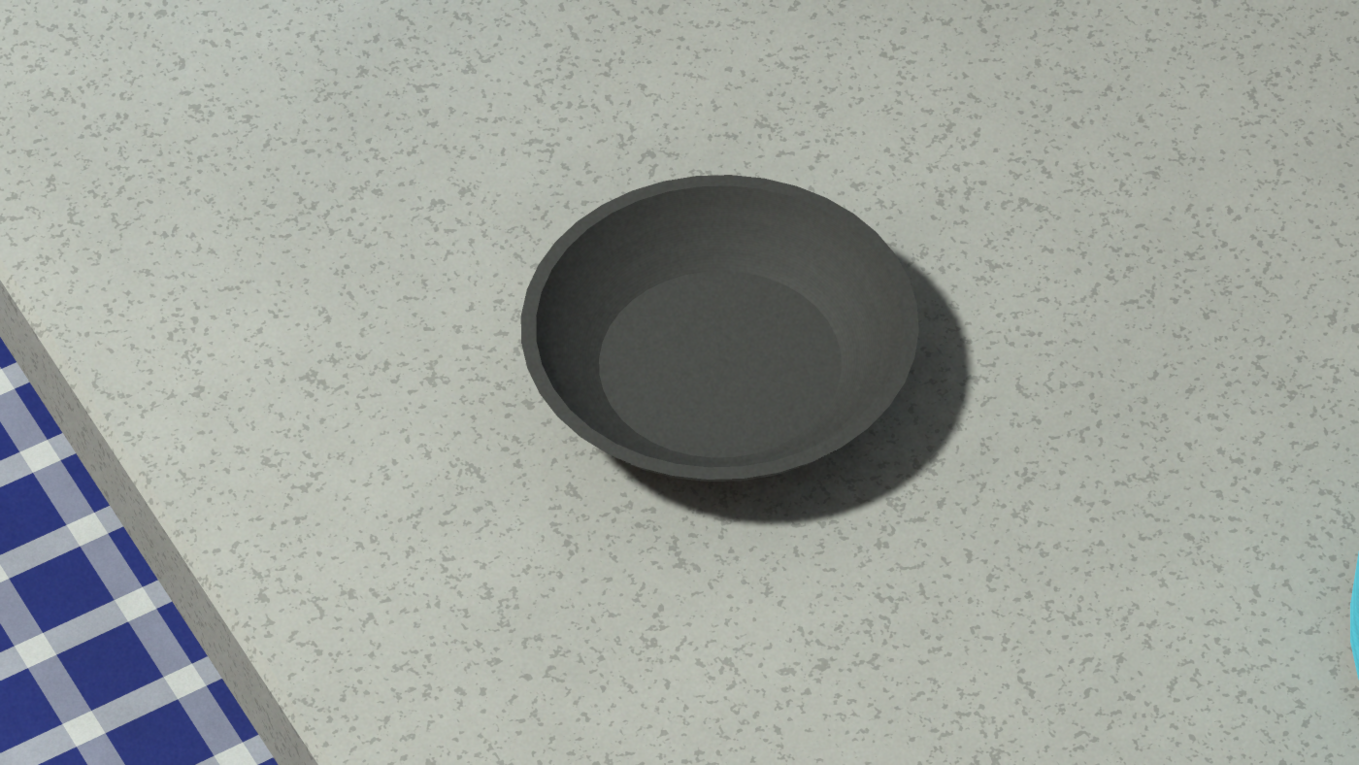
Can you tell how far the bowl seen at x=719, y=327 is from the camera in centimetres? Reply in plain English.
Answer:
Estimated at 95.0 cm.
distance camera the point at x=653, y=373
(Unit: centimetres) Reply in plain English.
Answer:
That's 94.3 cm.
What's the distance to the point at x=720, y=326 from the camera position in centimetres? Reply in plain English.
Answer:
I'd say 95.0 cm.
How far is the point at x=775, y=219 from me, looking through this camera in centimetres? Reply in plain English.
Answer:
Close to 95.8 cm.
